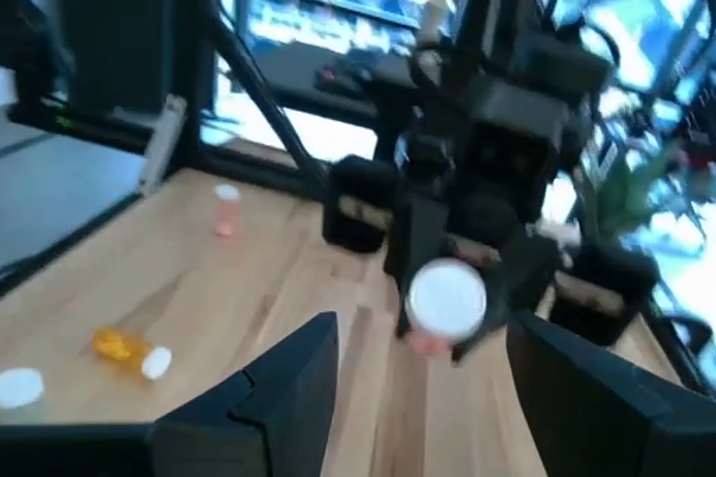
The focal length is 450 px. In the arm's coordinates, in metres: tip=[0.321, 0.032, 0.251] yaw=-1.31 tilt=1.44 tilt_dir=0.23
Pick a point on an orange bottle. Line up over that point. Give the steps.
Orange bottle: pixel (122, 347)
Where the gripper would land: below the picture
Gap right in the picture ~ -0.181 m
Gap up in the picture ~ 0.209 m
Picture right, in the arm's axes = (cos(yaw), sin(yaw)) = (cos(-1.31), sin(-1.31)) = (0.258, -0.966)
Picture up, in the arm's axes = (-sin(yaw), cos(yaw)) = (0.966, 0.258)
Move = gap right * picture right + gap up * picture up = -0.181 * (0.258, -0.966) + 0.209 * (0.966, 0.258) = (0.155, 0.229) m
Goal = tip + move = (0.321, 0.032) + (0.155, 0.229) = (0.476, 0.261) m
Distance to move = sqrt(0.155**2 + 0.229**2) = 0.277 m
Already lined up (within 0.02 m)? 0.277 >= 0.02, so no
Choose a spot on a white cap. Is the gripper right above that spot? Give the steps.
White cap: pixel (157, 363)
Where the gripper would land: below the picture
Gap right in the picture ~ -0.147 m
Gap up in the picture ~ 0.195 m
Picture right, in the arm's axes = (cos(yaw), sin(yaw)) = (cos(-1.31), sin(-1.31)) = (0.258, -0.966)
Picture up, in the arm's axes = (-sin(yaw), cos(yaw)) = (0.966, 0.258)
Move = gap right * picture right + gap up * picture up = -0.147 * (0.258, -0.966) + 0.195 * (0.966, 0.258) = (0.150, 0.192) m
Goal = tip + move = (0.321, 0.032) + (0.150, 0.192) = (0.471, 0.224) m
Distance to move = sqrt(0.150**2 + 0.192**2) = 0.244 m
Lined up (within 0.02 m)? 0.244 >= 0.02, so no
